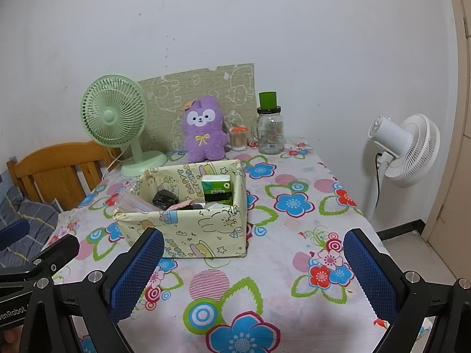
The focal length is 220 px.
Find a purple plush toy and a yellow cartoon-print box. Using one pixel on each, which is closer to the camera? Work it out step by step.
Purple plush toy: at (205, 142), depth ≈ 64.2 cm
Yellow cartoon-print box: at (212, 232), depth ≈ 28.9 cm
Comparison: 28.9 < 64.2
Closer: yellow cartoon-print box
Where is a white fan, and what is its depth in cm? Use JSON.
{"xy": [410, 145], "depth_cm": 61.2}
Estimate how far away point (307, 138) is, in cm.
80.9
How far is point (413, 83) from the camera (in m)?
0.724
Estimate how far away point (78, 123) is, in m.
0.688
